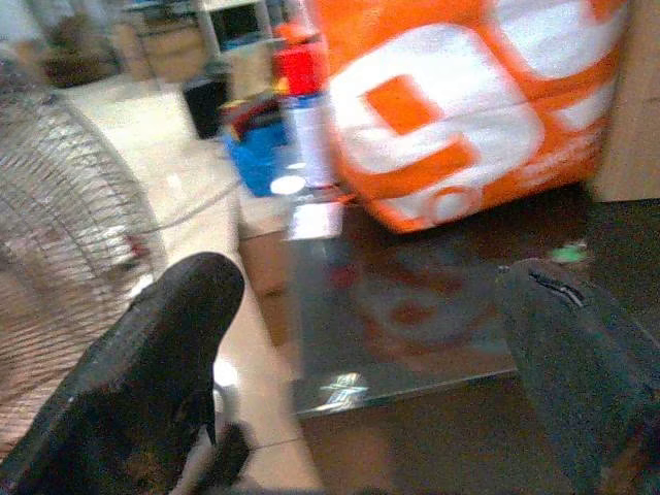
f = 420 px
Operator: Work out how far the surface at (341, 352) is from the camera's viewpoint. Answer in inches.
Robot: 15.3 in
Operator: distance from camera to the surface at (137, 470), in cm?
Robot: 6.6 cm
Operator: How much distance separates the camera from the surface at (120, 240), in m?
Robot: 0.384 m
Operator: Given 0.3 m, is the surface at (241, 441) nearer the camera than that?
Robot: Nope
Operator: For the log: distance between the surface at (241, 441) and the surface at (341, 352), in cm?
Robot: 22.4 cm
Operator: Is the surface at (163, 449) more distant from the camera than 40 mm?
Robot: Yep
